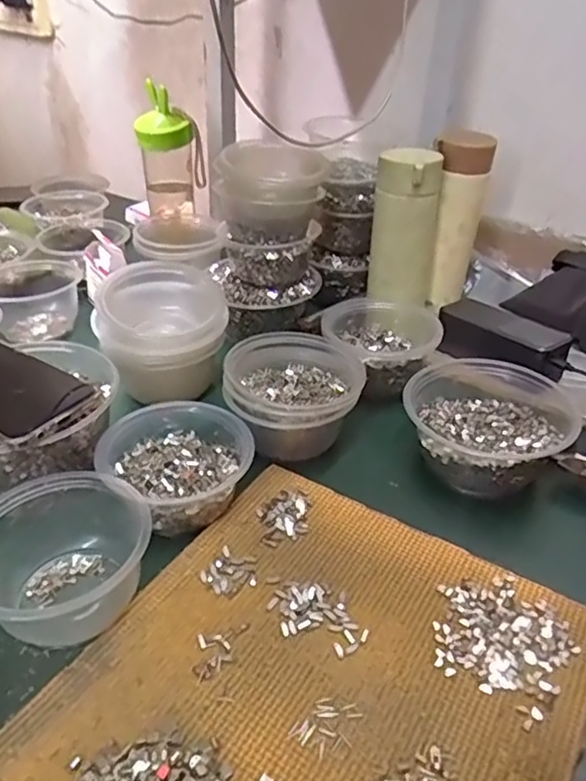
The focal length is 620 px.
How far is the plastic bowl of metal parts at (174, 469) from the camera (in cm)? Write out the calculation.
Endpoints: (153, 530), (253, 436)
Actual size ≈ 10.8 cm
Apparent size = √((253 - 153)² + (530 - 436)²) = 137 px
Distance = focal length × actual size / apparent size = 620 × 10.8 / 137 = 48.9 cm
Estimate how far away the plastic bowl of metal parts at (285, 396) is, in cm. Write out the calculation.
Endpoints: (221, 385), (365, 384)
Actual size ≈ 12.6 cm
Apparent size = √((365 - 221)² + (385 - 384)²) = 144 px
Distance = focal length × actual size / apparent size = 620 × 12.6 / 144 = 54.2 cm
